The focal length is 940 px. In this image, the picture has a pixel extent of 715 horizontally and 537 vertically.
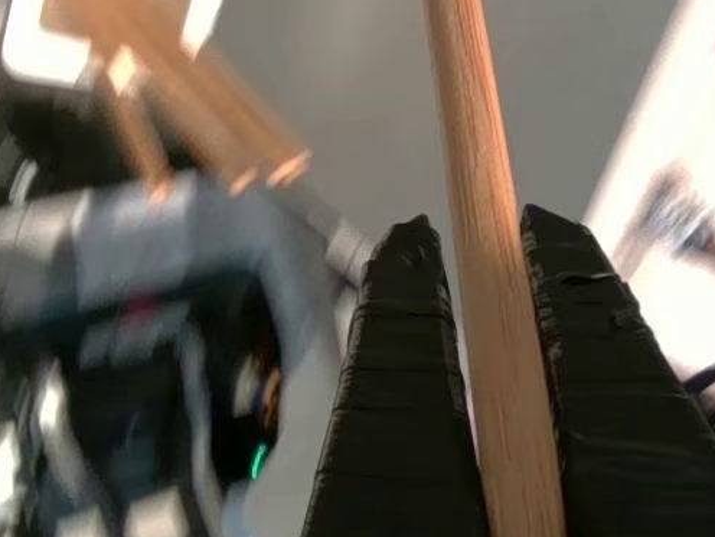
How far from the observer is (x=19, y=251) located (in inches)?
30.76

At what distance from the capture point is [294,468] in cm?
106.3

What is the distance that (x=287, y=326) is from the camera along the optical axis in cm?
99.2

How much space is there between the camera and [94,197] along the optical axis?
810mm

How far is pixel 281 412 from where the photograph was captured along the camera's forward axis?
1.032 metres

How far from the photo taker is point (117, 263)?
83.6 cm

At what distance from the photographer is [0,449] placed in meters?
0.853

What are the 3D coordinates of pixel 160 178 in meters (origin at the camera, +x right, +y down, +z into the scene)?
(-0.171, -0.078, 0.827)

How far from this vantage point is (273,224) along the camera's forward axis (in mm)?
906

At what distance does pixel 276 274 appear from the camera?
0.950 m
